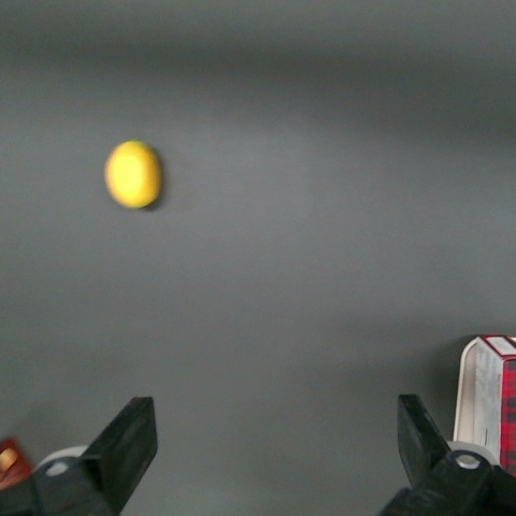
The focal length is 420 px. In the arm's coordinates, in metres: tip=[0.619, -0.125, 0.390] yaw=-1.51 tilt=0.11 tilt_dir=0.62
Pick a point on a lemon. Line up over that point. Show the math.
Lemon: pixel (134, 175)
Spot straight below the gripper: (310, 282)
Offset right in the image ≈ -0.213 m
Offset up in the image ≈ 0.138 m
Image right, in the arm's axes = (cos(yaw), sin(yaw)) = (cos(-1.51), sin(-1.51)) = (0.061, -0.998)
Image up, in the arm's axes = (-sin(yaw), cos(yaw)) = (0.998, 0.061)
Move = offset right * image right + offset up * image up = -0.213 * (0.061, -0.998) + 0.138 * (0.998, 0.061) = (0.125, 0.221) m
Goal = tip + move = (0.619, -0.125) + (0.125, 0.221) = (0.744, 0.096) m
Length of the move = sqrt(0.125^2 + 0.221^2) = 0.254 m
Already lined up (within 0.02 m)? 0.254 >= 0.02, so no
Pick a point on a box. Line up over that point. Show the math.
Box: pixel (507, 403)
Spot straight below the gripper: (310, 282)
Offset right in the image ≈ 0.211 m
Offset up in the image ≈ -0.118 m
Image right, in the arm's axes = (cos(yaw), sin(yaw)) = (cos(-1.51), sin(-1.51)) = (0.061, -0.998)
Image up, in the arm's axes = (-sin(yaw), cos(yaw)) = (0.998, 0.061)
Move = offset right * image right + offset up * image up = 0.211 * (0.061, -0.998) + (-0.118) * (0.998, 0.061) = (-0.105, -0.218) m
Goal = tip + move = (0.619, -0.125) + (-0.105, -0.218) = (0.514, -0.343) m
Length of the move = sqrt((-0.105)^2 + (-0.218)^2) = 0.242 m
Already lined up (within 0.02 m)? 0.242 >= 0.02, so no
